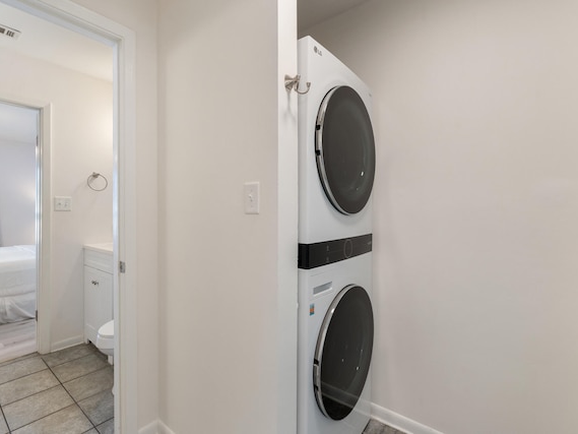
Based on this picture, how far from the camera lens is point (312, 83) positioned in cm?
108

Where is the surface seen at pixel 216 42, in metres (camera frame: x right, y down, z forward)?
(-0.30, -0.73, 1.20)

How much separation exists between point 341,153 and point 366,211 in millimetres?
443

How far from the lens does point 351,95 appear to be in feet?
4.34

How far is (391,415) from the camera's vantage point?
1.61 m

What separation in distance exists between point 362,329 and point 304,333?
449mm

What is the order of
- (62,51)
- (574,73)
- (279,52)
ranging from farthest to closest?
(62,51) > (574,73) > (279,52)

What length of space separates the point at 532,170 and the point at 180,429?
78.5 inches

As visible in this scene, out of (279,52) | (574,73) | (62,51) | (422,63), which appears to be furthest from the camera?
(62,51)

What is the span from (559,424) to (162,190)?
205 centimetres

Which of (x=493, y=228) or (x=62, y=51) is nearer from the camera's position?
(x=493, y=228)

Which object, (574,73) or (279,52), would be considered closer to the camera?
(279,52)

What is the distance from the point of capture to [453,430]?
146 centimetres

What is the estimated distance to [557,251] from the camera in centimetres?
125

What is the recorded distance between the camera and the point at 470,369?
1.43 metres

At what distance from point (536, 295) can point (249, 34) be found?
159 centimetres

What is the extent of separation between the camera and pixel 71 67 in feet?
7.90

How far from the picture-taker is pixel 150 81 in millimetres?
1491

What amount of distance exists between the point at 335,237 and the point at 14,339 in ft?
10.3

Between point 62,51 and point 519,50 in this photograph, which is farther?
point 62,51

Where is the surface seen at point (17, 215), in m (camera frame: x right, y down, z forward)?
(-4.81, -0.02, 4.93)

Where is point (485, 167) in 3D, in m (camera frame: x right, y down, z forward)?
(0.90, -0.23, 1.38)

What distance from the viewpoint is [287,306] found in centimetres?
103
